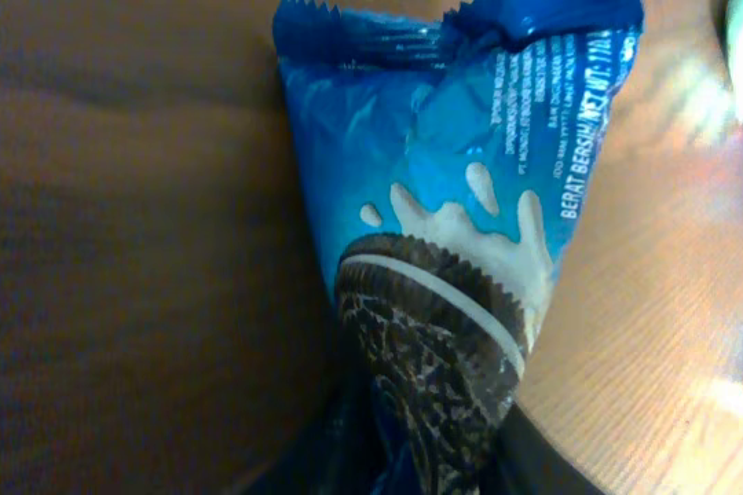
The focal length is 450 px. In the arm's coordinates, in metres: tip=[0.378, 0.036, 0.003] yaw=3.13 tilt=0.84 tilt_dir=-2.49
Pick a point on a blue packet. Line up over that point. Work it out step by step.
Blue packet: at (450, 110)
Going straight down, the gripper lands at: (369, 396)
Error right in the picture ≈ -0.021 m (as if seen from straight overhead; perspective puts the point's pixel right of the landing spot)
Error up in the picture ≈ 0.052 m
Picture right, in the arm's axes = (cos(yaw), sin(yaw)) = (cos(3.13), sin(3.13)) = (-1.000, 0.012)
Picture up, in the arm's axes = (-sin(yaw), cos(yaw)) = (-0.012, -1.000)
Move = error right × picture right + error up × picture up = -0.021 × (-1.000, 0.012) + 0.052 × (-0.012, -1.000) = (0.020, -0.052) m
Goal = tip + move = (0.378, 0.036) + (0.020, -0.052) = (0.398, -0.016) m
Distance to move = √(0.020² + (-0.052)²) = 0.056 m
Lined up already (within 0.02 m)? 0.056 ≥ 0.02, so no
